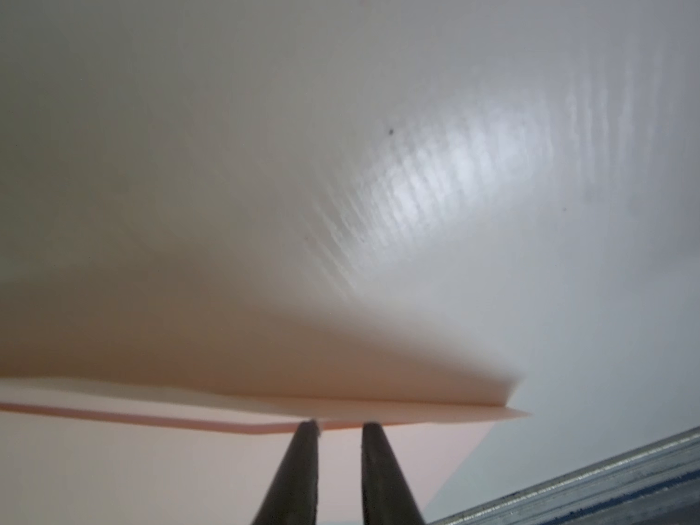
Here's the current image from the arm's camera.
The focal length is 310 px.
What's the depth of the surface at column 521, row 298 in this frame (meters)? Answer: Depth: 0.106 m.
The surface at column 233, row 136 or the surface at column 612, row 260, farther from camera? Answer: The surface at column 612, row 260 lies farther out.
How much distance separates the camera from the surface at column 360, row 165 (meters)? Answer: Close to 0.073 m.
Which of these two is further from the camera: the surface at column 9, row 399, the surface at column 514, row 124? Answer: The surface at column 9, row 399 is further.
